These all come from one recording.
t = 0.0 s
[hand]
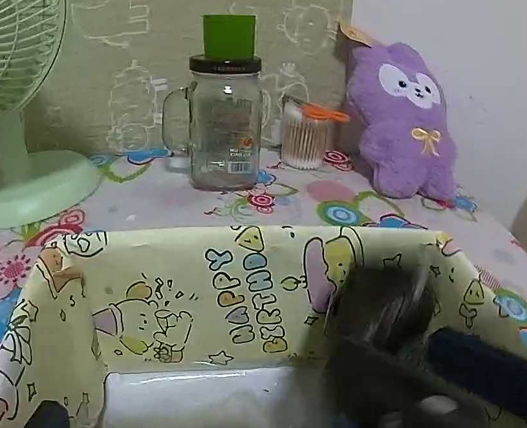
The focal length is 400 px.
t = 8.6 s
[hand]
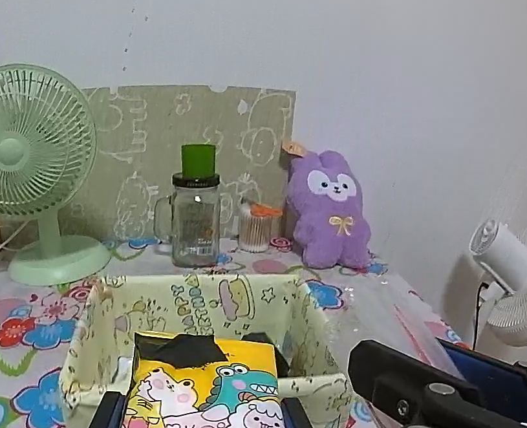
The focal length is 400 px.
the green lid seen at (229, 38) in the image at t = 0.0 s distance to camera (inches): 14.2
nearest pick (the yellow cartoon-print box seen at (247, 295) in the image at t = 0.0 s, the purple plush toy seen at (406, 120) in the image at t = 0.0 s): yellow cartoon-print box
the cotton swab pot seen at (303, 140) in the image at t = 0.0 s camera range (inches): 19.0
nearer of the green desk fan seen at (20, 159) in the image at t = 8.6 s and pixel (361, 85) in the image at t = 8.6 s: green desk fan seen at (20, 159) in the image at t = 8.6 s
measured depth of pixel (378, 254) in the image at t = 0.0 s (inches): 7.3
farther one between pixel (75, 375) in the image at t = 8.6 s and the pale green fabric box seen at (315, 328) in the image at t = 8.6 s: pale green fabric box seen at (315, 328) in the image at t = 8.6 s
